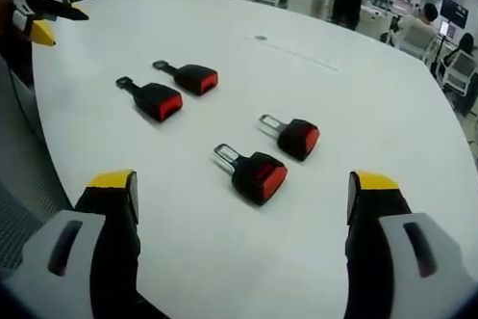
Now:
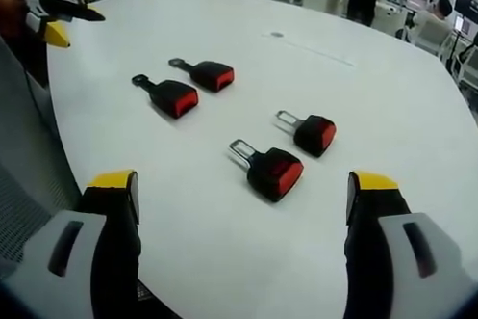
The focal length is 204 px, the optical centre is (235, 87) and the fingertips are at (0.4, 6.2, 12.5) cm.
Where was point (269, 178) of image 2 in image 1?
[253, 182]
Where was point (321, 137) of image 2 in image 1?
[305, 141]
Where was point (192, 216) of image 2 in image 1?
[180, 219]
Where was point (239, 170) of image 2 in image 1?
[223, 174]
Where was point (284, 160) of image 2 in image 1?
[268, 164]
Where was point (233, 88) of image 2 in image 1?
[217, 91]
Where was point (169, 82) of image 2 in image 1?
[153, 85]
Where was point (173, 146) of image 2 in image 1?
[158, 149]
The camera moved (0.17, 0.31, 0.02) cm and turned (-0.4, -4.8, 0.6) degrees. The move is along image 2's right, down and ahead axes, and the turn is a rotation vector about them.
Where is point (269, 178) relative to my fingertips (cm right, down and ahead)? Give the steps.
Match in image 1: (253, 182)
Lens distortion: small
Without the rotation = (253, 182) rotated by (0.4, 4.8, -0.6) degrees = (271, 181)
Parallax in y = 181 - 178 = 3 px, too small to triangulate
Estimated depth ~ 18.6 cm
Right of the camera ~ 3.4 cm
Down from the camera ~ 8.9 cm
Offset = (right, down, depth) - fingertips = (3.4, 8.9, 18.6) - (0.4, 6.2, 12.5) = (3.0, 2.7, 6.1) cm
Is that point where the fingertips would close? no
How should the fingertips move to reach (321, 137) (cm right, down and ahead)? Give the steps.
Match in image 1: (305, 141)
Lens distortion: small
Without the rotation = (305, 141) rotated by (0.4, 4.8, -0.6) degrees = (325, 140)
Parallax in x = 325 - 321 = 4 px, too small to triangulate
Estimated depth ~ 23.1 cm
Right of the camera ~ 10.7 cm
Down from the camera ~ 6.1 cm
Offset = (right, down, depth) - fingertips = (10.7, 6.1, 23.1) - (0.4, 6.2, 12.5) = (10.3, -0.1, 10.6) cm
Is that point where the fingertips would close? no
